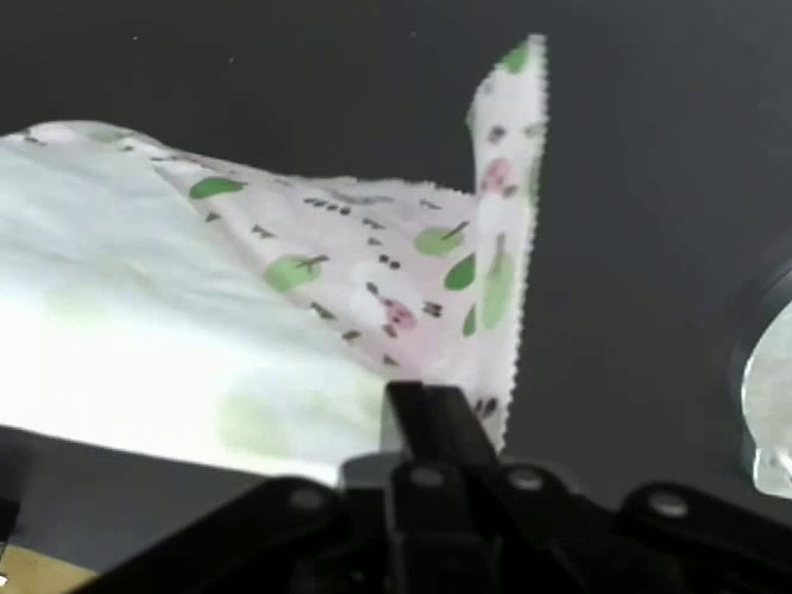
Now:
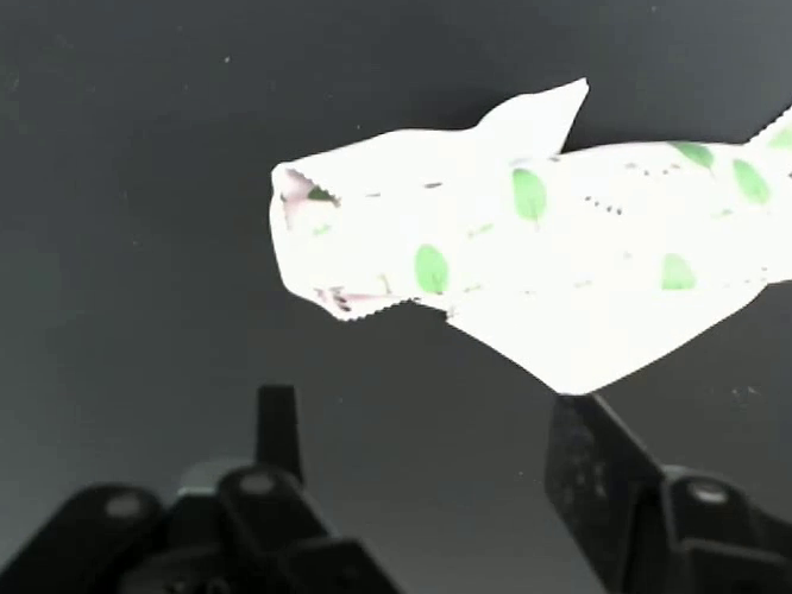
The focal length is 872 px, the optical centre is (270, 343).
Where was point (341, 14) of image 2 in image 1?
out of view
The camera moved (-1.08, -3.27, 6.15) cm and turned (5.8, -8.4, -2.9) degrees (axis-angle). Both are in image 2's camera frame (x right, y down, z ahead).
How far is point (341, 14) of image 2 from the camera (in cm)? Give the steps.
Match in image 1: out of view, so can't triangulate
Depth ≈ 33.0 cm
